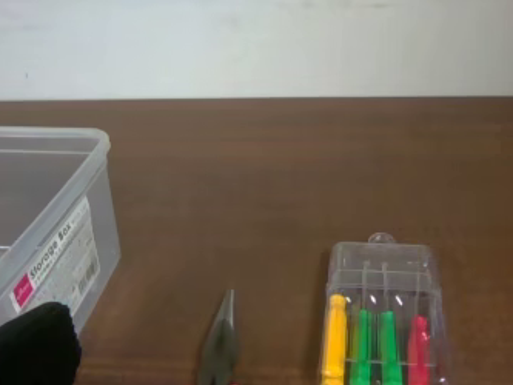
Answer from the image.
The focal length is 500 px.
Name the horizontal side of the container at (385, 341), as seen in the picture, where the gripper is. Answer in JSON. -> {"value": "left"}
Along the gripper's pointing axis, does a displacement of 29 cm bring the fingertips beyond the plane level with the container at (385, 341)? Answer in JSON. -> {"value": true}
